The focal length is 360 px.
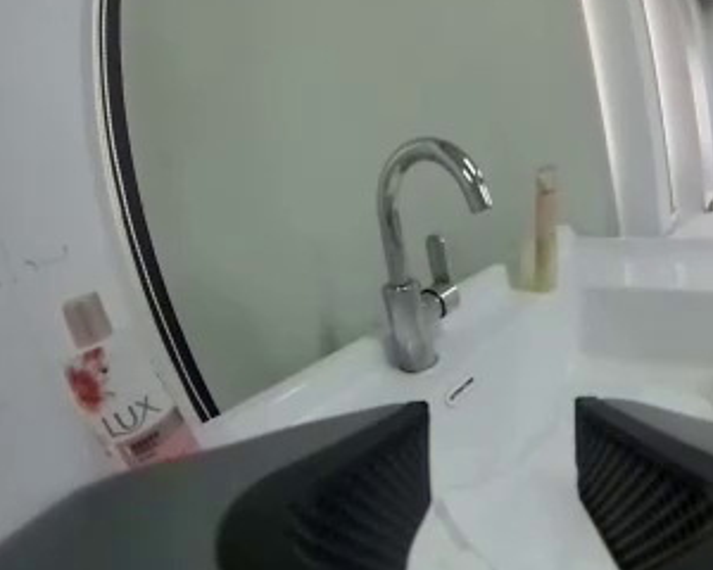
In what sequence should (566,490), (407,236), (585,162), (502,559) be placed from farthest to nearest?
(585,162), (407,236), (566,490), (502,559)

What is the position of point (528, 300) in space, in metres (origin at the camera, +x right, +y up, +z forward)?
(0.261, -0.030, 0.509)

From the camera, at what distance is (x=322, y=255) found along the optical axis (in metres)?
0.592

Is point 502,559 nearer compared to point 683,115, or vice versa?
point 502,559

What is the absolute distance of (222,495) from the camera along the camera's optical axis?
6.1 centimetres

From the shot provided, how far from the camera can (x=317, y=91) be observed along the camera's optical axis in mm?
550

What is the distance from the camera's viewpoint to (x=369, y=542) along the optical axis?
80 millimetres

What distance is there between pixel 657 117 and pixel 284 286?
5.022ft

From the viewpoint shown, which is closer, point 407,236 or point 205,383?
point 205,383

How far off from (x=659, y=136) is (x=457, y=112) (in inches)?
42.71

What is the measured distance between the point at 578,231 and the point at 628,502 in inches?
46.10

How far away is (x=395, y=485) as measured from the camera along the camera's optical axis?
8.8 centimetres

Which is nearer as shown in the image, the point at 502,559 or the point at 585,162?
the point at 502,559

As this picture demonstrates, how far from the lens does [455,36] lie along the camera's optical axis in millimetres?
665

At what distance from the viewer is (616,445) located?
6.5 cm

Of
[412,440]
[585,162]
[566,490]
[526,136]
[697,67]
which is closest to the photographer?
[412,440]

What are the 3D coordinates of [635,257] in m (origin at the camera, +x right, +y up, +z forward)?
(0.497, 0.037, 0.509)

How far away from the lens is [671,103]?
1414mm

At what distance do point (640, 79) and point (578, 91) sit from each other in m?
0.323

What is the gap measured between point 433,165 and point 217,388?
0.537 m

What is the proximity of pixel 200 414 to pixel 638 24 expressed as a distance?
71.05 inches

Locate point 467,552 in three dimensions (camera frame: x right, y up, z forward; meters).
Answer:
(0.078, -0.245, 0.283)

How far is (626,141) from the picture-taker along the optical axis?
1.062 meters
